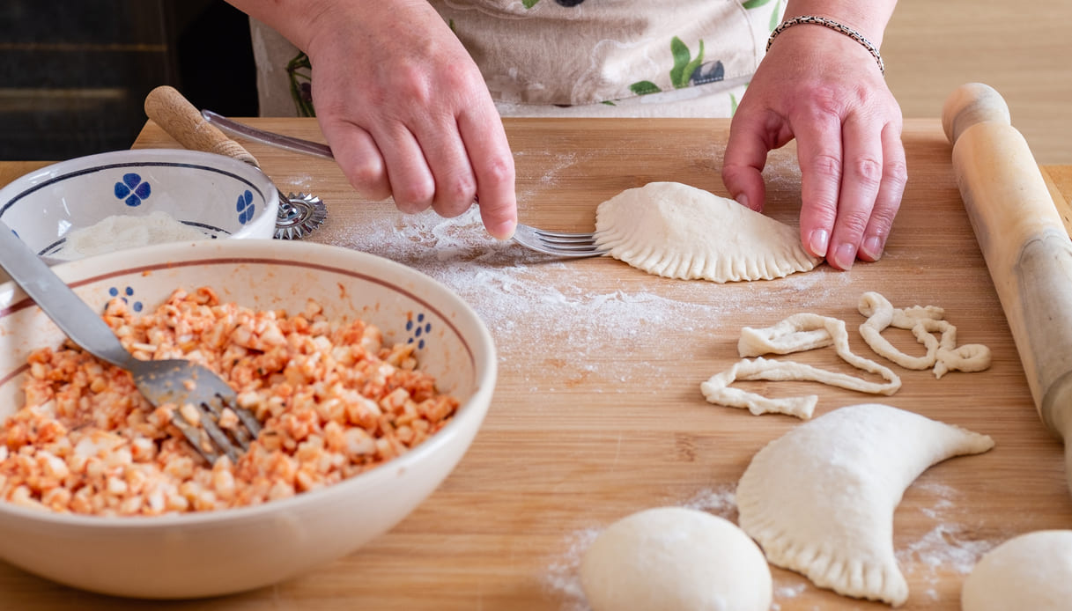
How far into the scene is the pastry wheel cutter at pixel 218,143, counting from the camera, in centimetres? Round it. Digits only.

69

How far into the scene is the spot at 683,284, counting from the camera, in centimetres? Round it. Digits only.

65

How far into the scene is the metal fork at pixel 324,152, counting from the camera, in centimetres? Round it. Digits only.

67

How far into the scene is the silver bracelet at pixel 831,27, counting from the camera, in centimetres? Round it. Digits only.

73

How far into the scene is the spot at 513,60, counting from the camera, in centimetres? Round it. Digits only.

79

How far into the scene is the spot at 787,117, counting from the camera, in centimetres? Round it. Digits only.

71

